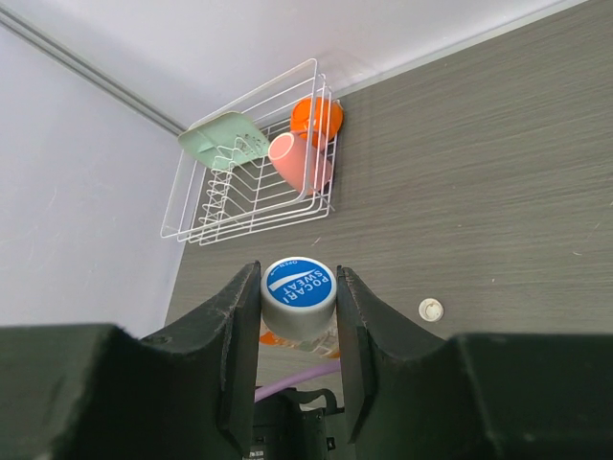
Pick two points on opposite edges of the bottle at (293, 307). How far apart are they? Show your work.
Actual size: about 1.9 cm
Opposite edges: (262, 307), (334, 307)
Size in pixels = 334 - 262 = 72 px
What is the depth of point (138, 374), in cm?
3.2
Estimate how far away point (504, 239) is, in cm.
48.7
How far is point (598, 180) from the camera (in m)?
0.45
